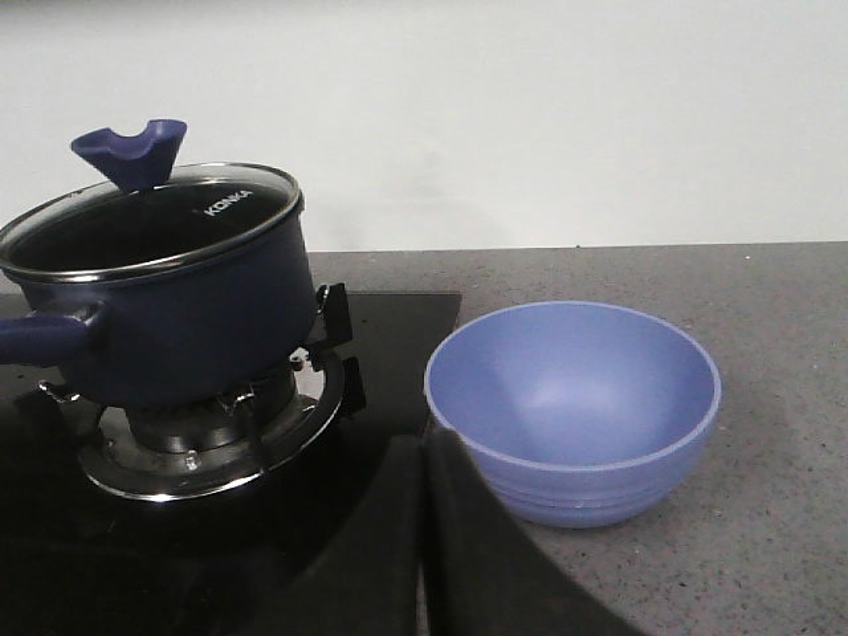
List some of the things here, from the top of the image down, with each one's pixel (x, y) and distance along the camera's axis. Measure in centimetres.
dark blue cooking pot: [153, 284]; 32.4 cm
blue plastic bowl: [574, 414]; 40.2 cm
black gas stove: [78, 555]; 35.2 cm

